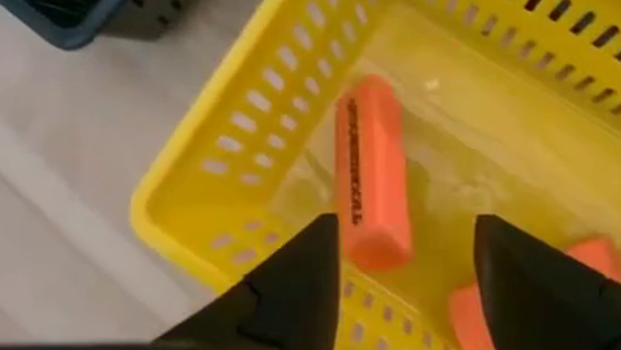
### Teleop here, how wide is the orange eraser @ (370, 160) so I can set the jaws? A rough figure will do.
2 cm

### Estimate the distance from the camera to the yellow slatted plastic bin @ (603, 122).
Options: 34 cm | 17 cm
17 cm

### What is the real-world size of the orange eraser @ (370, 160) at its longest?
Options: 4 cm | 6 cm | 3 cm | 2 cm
6 cm

